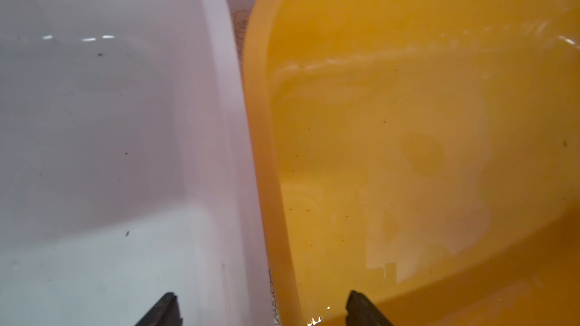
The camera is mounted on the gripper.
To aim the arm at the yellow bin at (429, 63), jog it 116 millimeters right and 72 millimeters up.
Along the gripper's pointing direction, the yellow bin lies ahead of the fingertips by 120 millimeters.
